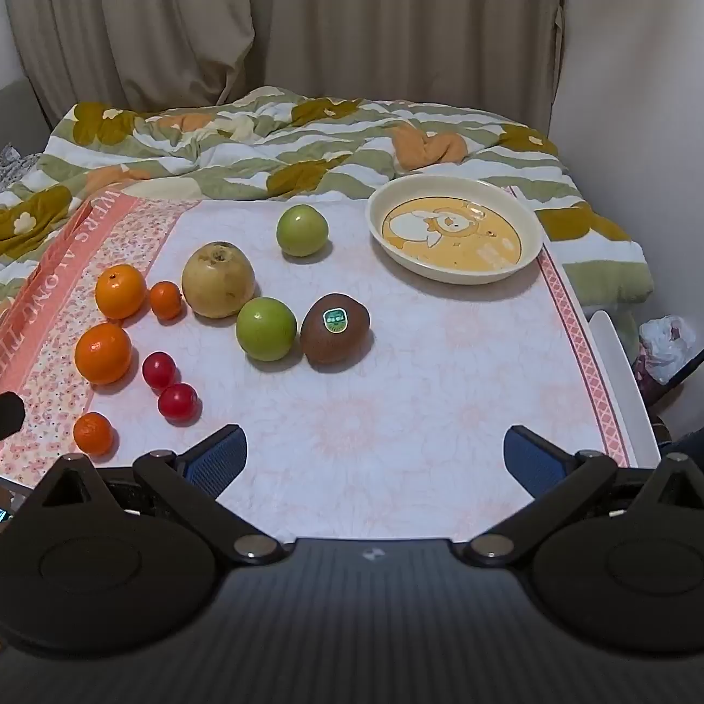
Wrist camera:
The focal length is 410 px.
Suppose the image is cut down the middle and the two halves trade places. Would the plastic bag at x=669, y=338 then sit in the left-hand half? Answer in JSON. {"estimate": "yes"}
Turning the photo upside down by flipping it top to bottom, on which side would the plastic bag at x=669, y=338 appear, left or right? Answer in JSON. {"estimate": "right"}
